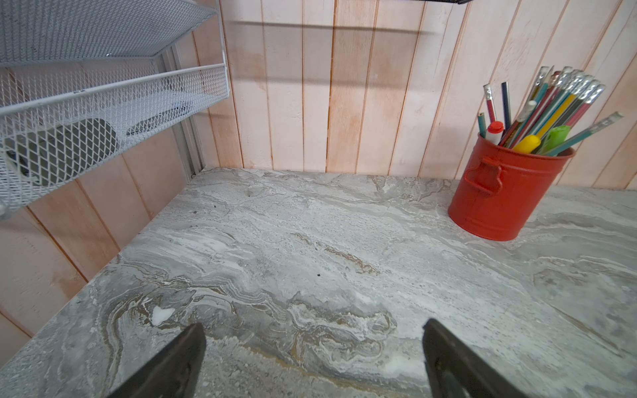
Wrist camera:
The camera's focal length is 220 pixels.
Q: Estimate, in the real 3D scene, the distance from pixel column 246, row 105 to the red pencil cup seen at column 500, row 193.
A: 16.1 in
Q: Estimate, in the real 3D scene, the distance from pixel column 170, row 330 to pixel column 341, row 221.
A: 9.1 in
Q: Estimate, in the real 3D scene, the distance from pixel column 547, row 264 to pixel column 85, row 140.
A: 19.2 in
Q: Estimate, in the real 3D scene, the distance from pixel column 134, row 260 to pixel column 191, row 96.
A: 8.2 in
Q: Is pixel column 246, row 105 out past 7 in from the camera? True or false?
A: true
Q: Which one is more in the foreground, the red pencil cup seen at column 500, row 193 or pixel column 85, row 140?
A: pixel column 85, row 140
